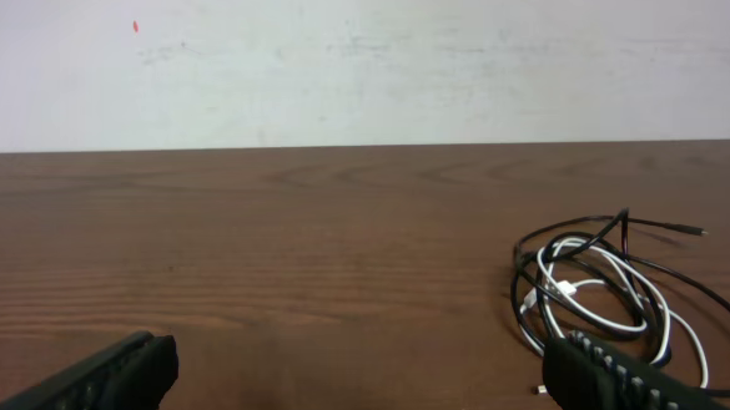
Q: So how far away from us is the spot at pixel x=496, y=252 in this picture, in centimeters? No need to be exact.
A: Around 40 centimeters.
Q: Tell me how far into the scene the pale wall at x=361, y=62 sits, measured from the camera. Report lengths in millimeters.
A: Around 563 millimeters.
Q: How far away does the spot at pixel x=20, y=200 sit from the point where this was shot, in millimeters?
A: Around 462 millimeters.
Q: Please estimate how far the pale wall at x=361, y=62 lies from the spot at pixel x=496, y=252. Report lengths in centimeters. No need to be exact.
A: Around 32 centimeters.
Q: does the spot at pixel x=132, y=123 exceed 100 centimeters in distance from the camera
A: No.
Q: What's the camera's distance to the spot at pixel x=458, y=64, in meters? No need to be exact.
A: Around 0.58 meters.
